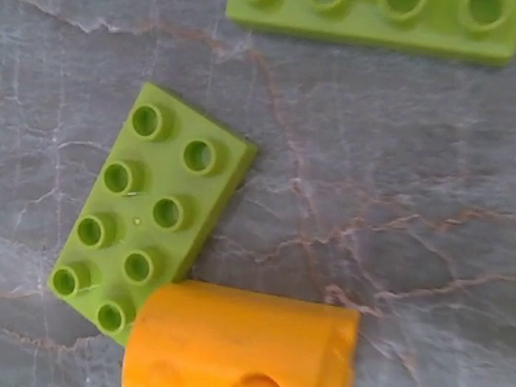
Input: If the image were flipped top-to-bottom, would the rounded orange brick near (235, 371) lie to the left or right of the green eight-stud brick near (150, 208)?
Output: Right
Input: Which sideways nudge to the green eight-stud brick near (150, 208) is the risky one with the rounded orange brick near (235, 371) nearby, right or left from the camera's view?
Output: Right
